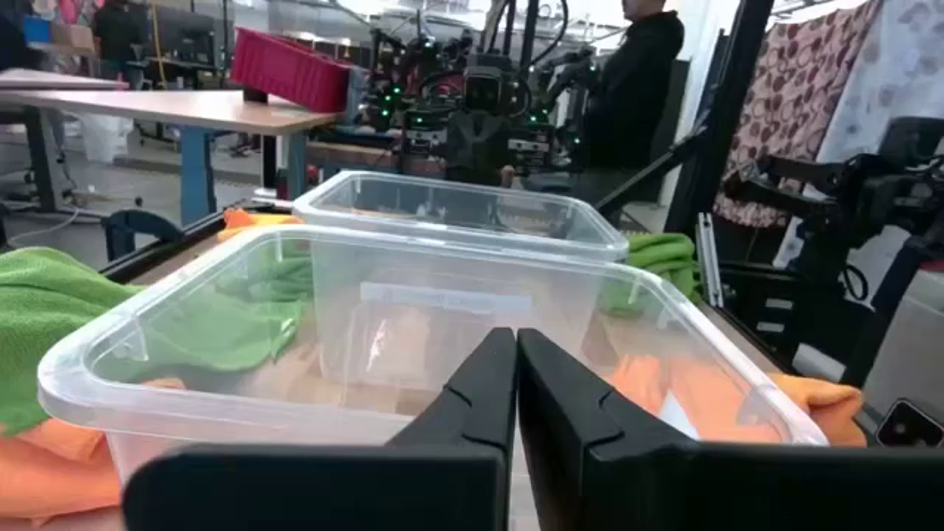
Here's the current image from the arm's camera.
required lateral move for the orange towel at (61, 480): left
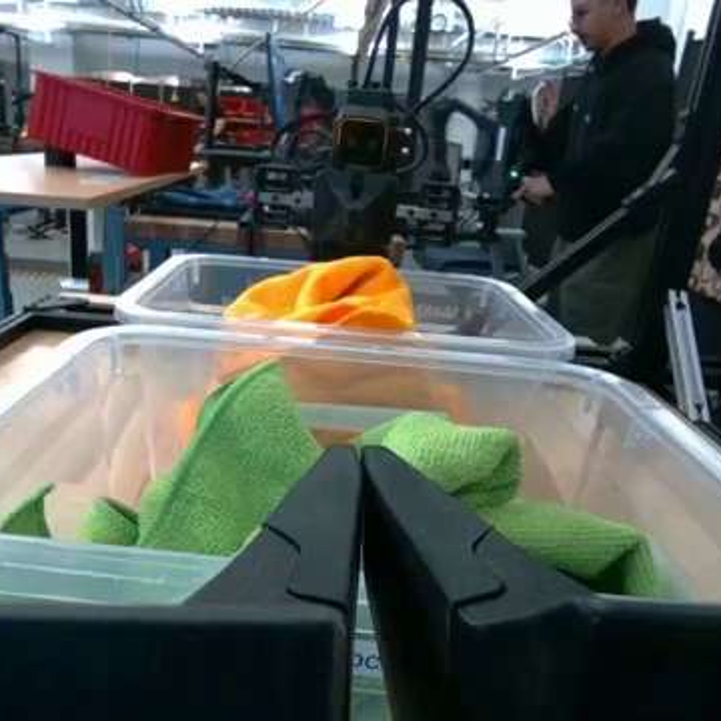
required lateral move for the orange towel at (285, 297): left
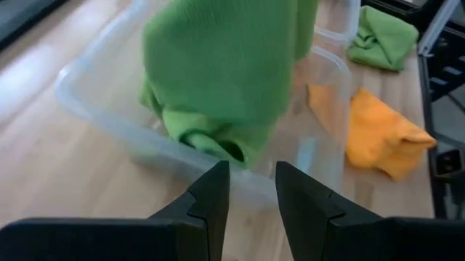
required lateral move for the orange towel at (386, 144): right
